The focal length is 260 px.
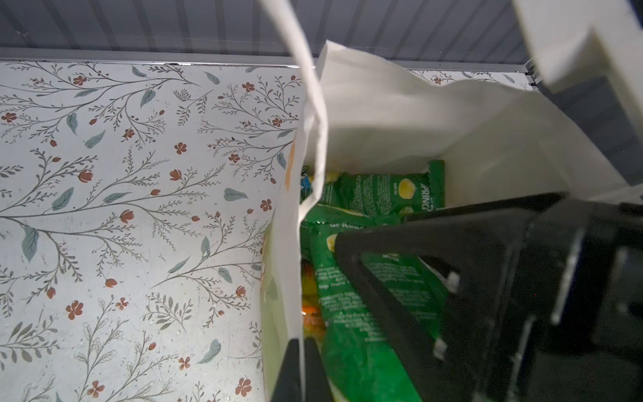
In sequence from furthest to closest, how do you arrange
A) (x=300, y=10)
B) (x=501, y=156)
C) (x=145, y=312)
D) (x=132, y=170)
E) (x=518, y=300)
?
(x=300, y=10) → (x=132, y=170) → (x=145, y=312) → (x=501, y=156) → (x=518, y=300)

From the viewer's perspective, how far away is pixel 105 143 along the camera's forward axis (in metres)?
0.329

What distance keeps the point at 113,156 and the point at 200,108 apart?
132 millimetres

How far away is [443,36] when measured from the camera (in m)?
0.541

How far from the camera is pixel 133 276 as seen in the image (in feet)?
0.932

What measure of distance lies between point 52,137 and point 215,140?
204mm

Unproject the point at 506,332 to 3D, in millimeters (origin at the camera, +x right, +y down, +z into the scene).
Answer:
(46, 31, 69)

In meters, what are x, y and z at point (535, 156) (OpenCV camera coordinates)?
(0.115, -0.022, 0.153)

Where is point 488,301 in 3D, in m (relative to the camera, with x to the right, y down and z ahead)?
(0.043, 0.024, 0.072)

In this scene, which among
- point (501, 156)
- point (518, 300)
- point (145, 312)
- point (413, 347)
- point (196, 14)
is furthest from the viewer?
point (196, 14)

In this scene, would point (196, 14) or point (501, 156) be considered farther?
point (196, 14)

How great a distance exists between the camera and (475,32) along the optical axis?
549 mm

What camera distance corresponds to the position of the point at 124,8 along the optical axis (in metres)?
0.360

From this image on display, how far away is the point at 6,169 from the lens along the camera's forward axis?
0.939 feet

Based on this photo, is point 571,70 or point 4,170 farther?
point 4,170

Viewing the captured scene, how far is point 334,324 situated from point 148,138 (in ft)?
1.188

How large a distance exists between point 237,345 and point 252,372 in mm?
31

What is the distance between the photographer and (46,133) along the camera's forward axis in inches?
12.33

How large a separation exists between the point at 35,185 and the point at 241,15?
0.358 metres

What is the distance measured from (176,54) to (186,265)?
323mm

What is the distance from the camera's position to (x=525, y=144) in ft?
0.506

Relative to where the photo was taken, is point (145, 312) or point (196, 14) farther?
point (196, 14)

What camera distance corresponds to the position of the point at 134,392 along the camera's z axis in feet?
0.816
